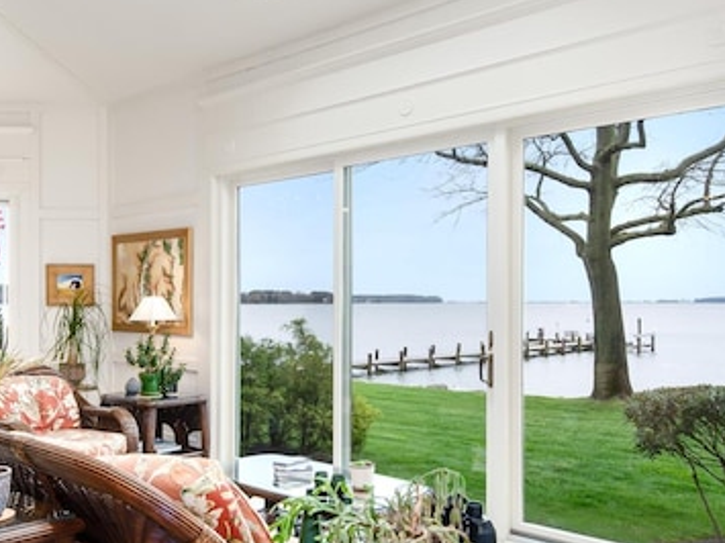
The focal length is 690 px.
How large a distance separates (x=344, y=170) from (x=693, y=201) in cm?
194

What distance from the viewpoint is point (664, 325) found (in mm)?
3427

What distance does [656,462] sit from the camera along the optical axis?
11.2 ft

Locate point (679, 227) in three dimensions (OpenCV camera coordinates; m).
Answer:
(1.44, -0.20, 3.42)

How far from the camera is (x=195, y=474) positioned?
174 centimetres

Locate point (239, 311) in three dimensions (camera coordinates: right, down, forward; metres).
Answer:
(-0.91, 0.29, 5.01)

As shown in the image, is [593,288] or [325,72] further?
[325,72]

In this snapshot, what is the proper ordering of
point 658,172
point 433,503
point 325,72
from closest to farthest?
point 433,503 < point 658,172 < point 325,72

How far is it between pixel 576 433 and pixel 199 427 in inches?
104

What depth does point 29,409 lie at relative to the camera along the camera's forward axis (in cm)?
402

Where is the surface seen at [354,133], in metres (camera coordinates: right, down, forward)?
(-0.06, -0.82, 4.21)

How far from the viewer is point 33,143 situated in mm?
5644

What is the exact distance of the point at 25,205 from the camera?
562 centimetres

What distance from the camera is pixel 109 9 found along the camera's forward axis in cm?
449

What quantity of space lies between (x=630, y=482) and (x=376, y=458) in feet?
4.71

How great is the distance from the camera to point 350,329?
173 inches

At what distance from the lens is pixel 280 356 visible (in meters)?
4.77

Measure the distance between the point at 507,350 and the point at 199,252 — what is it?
95.4 inches

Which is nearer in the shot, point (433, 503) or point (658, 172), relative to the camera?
point (433, 503)

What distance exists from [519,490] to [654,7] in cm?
241

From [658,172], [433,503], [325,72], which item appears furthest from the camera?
[325,72]

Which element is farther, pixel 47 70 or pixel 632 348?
pixel 47 70

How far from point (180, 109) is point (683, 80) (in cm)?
343
